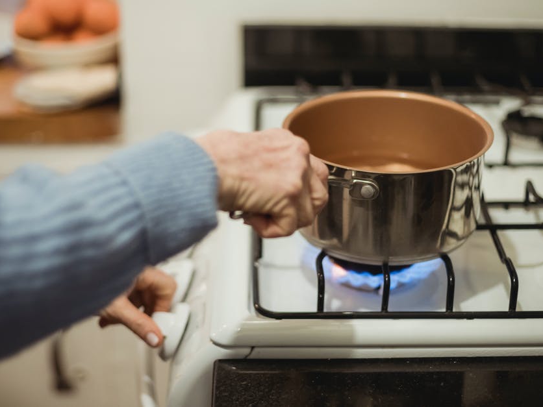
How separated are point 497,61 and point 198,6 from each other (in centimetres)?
43

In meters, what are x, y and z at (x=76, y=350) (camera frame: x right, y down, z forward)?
(-0.33, 0.25, 1.18)

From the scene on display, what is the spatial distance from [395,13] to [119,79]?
0.47 metres

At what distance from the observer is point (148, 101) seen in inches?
41.8

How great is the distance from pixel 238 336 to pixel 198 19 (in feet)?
1.82

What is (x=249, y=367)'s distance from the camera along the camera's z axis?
60 centimetres

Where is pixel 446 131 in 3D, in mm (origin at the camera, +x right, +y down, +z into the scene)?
(180, -74, 730)

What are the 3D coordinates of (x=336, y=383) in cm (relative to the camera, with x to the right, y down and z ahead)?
(5, 15, 58)

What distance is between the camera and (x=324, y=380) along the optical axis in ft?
1.92

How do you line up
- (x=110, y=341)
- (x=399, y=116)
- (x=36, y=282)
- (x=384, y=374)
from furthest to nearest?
(x=110, y=341) → (x=399, y=116) → (x=384, y=374) → (x=36, y=282)

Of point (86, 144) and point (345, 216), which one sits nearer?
point (345, 216)

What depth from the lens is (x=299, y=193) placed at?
51 centimetres

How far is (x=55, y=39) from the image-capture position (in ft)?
4.20

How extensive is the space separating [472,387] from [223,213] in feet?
1.11

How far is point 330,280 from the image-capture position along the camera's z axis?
680 millimetres

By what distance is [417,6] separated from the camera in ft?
3.25

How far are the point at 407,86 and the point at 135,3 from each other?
408mm

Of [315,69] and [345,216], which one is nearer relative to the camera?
[345,216]

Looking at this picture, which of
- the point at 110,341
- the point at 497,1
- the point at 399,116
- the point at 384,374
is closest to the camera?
the point at 384,374

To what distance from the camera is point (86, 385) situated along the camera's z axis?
3.92 ft

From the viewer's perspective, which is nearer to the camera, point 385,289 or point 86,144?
point 385,289

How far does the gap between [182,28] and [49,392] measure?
0.66 meters

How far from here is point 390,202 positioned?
0.58m
